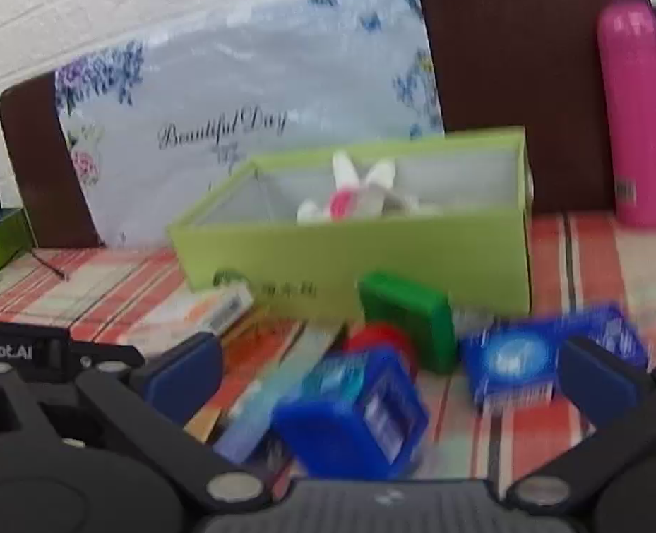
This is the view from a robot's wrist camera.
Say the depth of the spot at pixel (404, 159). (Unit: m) 0.484
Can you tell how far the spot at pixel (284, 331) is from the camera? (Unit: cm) 41.7
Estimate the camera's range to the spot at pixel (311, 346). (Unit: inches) 12.9
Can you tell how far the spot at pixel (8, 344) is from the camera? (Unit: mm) 149
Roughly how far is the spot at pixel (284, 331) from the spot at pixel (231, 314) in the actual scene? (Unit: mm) 52
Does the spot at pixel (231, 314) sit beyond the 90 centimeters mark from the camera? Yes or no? no
